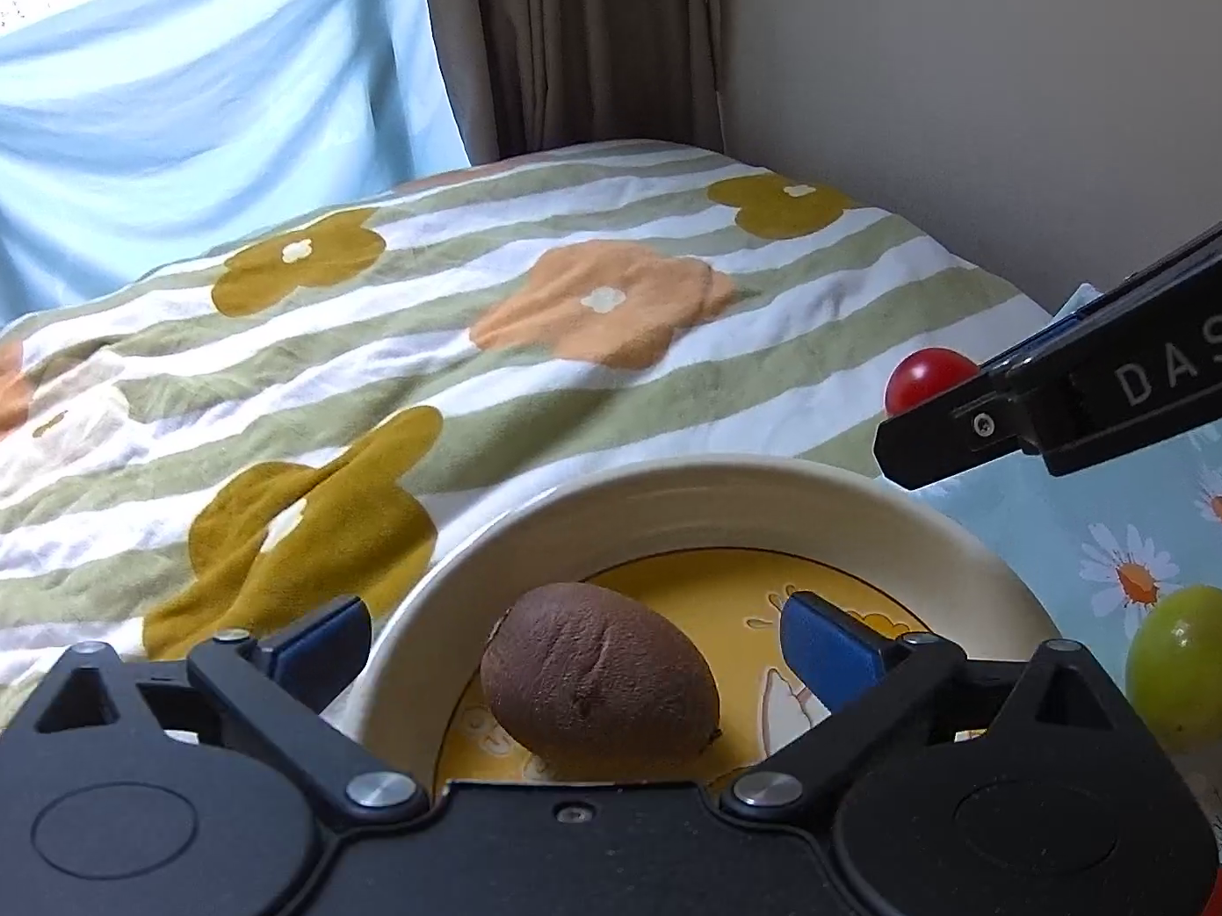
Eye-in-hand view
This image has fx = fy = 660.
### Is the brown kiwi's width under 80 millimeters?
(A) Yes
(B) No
A

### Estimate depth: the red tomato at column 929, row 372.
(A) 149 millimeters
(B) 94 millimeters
A

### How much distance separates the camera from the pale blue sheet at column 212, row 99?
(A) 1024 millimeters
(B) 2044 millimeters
A

